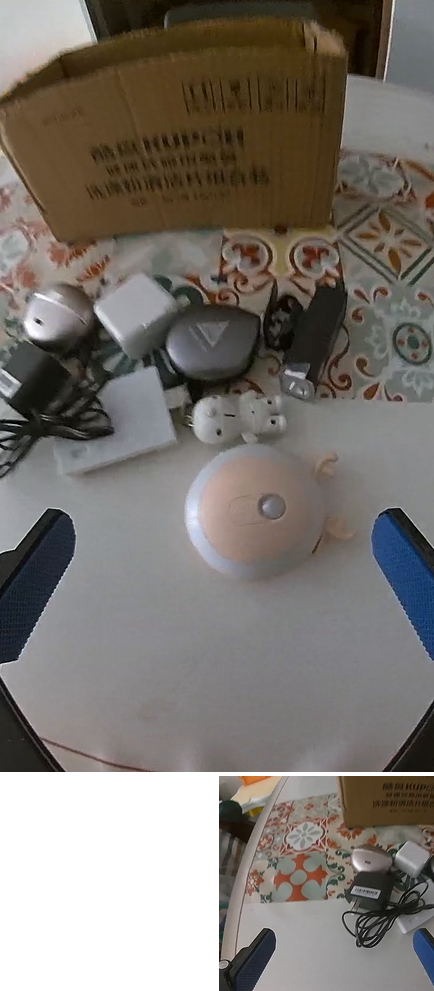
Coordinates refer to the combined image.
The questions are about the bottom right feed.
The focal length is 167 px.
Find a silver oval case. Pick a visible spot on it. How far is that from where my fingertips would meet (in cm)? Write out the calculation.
Where the fingertips would meet: pixel (344, 925), depth ≈ 13.1 cm
Silver oval case: pixel (370, 858), depth ≈ 23.5 cm
Forward = object depth - fingertip depth = 23.5 - 13.1 = 10.4 cm
Right of the fingertips ≈ 3.7 cm
Down from the fingertips ≈ -6.9 cm
Distance = √(forward² + right² + down²) = √(10.4² + 3.7² + (-6.9)²) = 13.0 cm
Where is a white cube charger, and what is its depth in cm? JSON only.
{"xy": [411, 858], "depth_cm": 22.6}
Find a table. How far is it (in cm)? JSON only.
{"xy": [335, 990], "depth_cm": 17.7}
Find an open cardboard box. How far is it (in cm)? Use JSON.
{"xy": [400, 784], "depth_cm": 22.3}
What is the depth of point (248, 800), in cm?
94.7
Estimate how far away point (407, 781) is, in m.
0.217
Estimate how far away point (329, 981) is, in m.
0.184
